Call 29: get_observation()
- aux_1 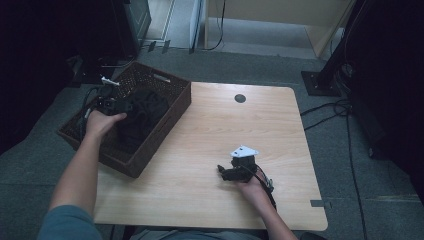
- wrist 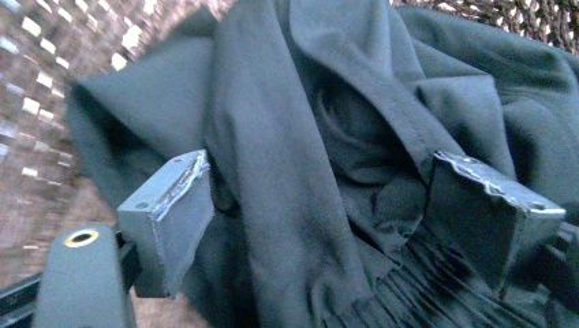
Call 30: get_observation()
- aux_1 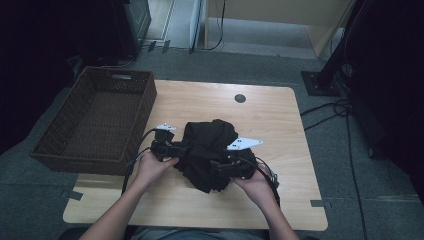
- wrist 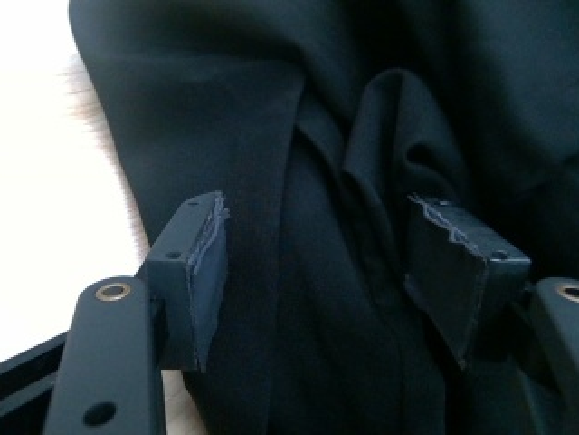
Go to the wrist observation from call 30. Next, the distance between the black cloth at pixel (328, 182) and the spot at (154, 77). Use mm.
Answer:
60mm
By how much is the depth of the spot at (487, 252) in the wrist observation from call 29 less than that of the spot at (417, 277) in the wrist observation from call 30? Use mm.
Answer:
24mm
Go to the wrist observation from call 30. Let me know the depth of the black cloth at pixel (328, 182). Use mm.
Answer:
115mm
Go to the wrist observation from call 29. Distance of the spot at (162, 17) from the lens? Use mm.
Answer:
209mm
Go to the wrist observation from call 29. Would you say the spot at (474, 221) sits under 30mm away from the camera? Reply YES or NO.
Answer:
NO
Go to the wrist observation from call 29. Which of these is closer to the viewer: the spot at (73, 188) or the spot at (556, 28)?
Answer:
The spot at (73, 188)
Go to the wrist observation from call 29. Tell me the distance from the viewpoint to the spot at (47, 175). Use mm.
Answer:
171mm
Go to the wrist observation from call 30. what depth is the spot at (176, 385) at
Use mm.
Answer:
104mm
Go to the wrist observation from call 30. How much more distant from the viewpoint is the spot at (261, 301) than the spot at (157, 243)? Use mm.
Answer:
26mm
